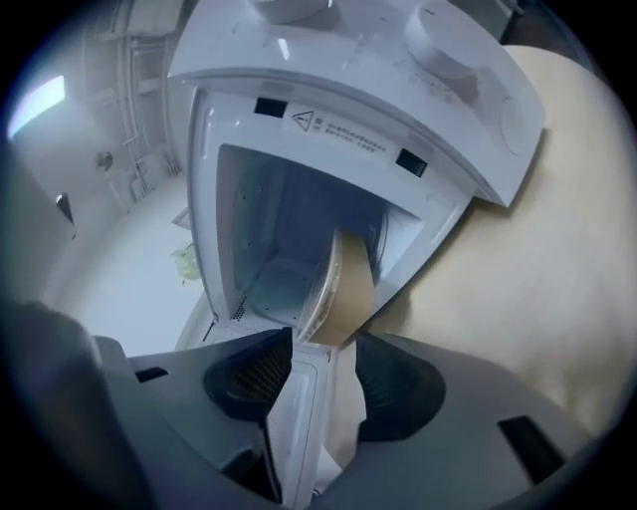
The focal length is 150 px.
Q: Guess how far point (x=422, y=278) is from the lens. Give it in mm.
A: 158 millimetres or so.
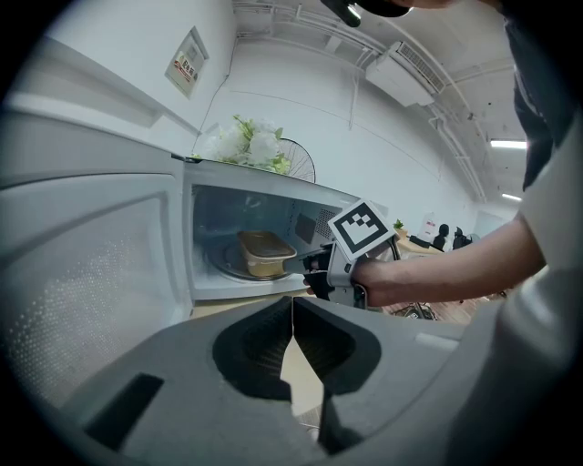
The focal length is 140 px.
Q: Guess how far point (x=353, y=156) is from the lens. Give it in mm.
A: 1715 millimetres or so.
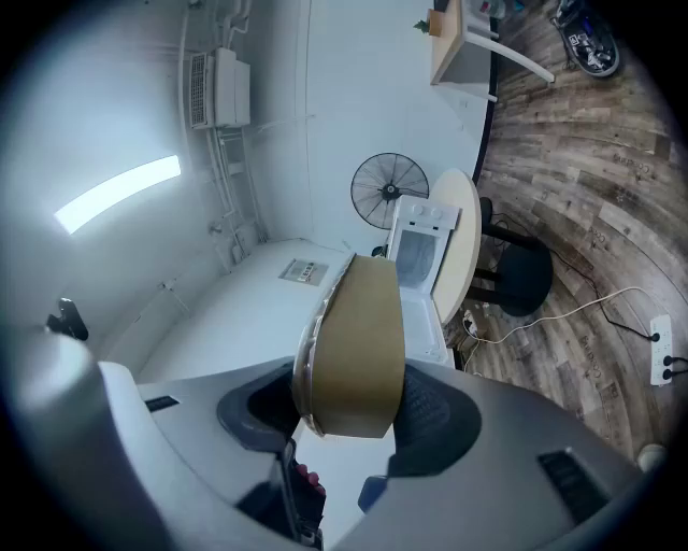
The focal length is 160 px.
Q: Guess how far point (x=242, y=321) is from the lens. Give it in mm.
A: 1459 millimetres or so.
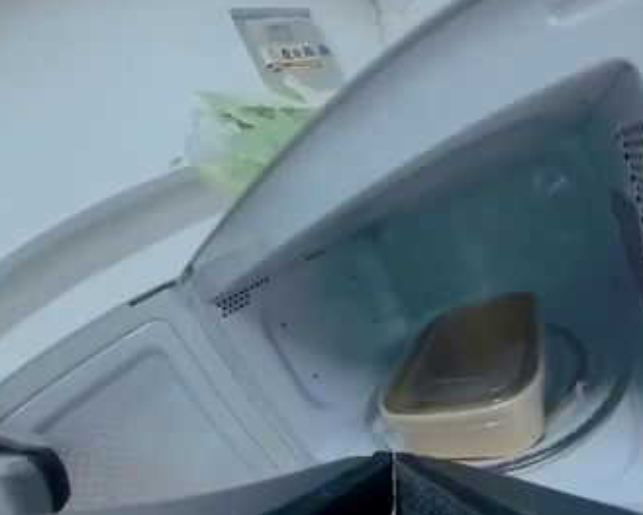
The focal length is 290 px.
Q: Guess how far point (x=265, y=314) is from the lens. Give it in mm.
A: 277 millimetres or so.
